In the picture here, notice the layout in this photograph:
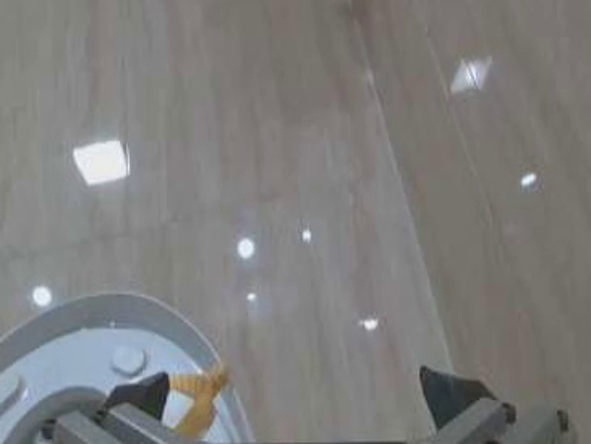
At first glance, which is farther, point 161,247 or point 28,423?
point 161,247

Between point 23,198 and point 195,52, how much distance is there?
385mm

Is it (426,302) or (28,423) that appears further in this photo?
(426,302)

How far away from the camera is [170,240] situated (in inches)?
34.83

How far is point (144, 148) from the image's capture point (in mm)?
960

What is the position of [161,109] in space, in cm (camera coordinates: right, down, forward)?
(-26.0, -16.2, 99.4)

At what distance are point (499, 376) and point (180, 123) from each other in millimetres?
638

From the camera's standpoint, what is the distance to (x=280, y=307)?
821mm

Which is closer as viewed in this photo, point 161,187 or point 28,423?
point 28,423

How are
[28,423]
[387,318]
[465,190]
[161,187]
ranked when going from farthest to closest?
[161,187], [387,318], [465,190], [28,423]

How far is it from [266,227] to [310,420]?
260mm

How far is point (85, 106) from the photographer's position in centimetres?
99.8

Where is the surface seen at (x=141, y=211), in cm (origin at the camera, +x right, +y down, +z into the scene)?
(-27.3, -1.4, 91.1)

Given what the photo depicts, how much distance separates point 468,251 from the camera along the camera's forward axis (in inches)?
27.11

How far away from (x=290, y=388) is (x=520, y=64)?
448 millimetres

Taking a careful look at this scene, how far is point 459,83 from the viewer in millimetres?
647

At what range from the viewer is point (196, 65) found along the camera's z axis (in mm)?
1034

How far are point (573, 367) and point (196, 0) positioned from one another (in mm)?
890

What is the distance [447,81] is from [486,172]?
11.8 centimetres

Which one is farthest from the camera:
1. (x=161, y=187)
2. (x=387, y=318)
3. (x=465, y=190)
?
(x=161, y=187)

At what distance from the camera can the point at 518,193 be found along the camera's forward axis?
1.790ft

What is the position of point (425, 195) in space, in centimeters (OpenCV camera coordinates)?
(19.8, -3.1, 81.7)

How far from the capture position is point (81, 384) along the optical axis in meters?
0.52
